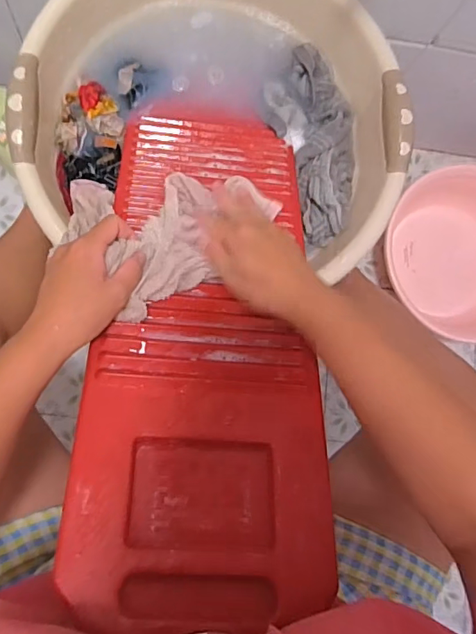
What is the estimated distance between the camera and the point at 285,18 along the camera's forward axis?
1.896ft

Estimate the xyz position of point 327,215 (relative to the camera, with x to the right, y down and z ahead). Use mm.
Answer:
(98, -114, 540)

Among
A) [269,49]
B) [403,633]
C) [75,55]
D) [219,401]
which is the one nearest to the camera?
[403,633]

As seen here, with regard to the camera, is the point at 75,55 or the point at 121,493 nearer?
the point at 121,493

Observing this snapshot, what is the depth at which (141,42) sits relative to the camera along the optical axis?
56.0cm

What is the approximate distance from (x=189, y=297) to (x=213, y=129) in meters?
0.244

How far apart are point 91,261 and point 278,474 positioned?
0.715 feet

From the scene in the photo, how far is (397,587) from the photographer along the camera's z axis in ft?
1.699

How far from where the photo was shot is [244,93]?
579 mm

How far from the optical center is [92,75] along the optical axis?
0.546 m

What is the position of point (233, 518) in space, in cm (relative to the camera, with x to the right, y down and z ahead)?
(-0.4, 15.0, 36.8)

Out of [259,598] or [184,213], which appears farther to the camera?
[184,213]

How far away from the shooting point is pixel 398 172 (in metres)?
0.526

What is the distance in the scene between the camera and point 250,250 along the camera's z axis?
392 millimetres

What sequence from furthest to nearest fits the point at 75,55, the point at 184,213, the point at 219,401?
1. the point at 75,55
2. the point at 184,213
3. the point at 219,401

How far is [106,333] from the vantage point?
404mm

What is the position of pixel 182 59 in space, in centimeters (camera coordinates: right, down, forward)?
(-6.8, -31.3, 56.9)

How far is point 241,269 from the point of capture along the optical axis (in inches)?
15.58

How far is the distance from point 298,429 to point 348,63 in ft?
1.431

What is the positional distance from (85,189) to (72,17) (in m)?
0.189

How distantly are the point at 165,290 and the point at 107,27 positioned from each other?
1.156 feet

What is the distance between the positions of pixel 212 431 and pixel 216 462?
0.024m

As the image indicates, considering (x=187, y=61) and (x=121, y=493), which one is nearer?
(x=121, y=493)
